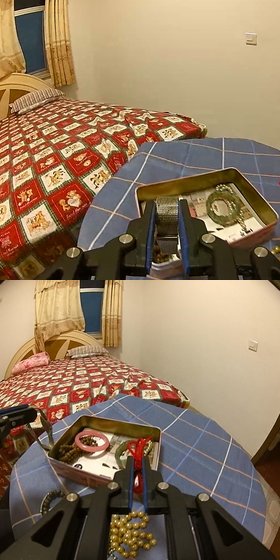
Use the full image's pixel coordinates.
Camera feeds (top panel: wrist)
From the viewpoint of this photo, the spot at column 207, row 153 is 0.43 m away.
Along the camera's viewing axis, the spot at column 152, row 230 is 0.08 m out.
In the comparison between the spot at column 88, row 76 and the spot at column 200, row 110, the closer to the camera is the spot at column 200, row 110.
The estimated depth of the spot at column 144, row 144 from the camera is 0.46 m.
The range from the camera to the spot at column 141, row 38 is 1.70 m.
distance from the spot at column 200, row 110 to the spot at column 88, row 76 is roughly 1.68 m
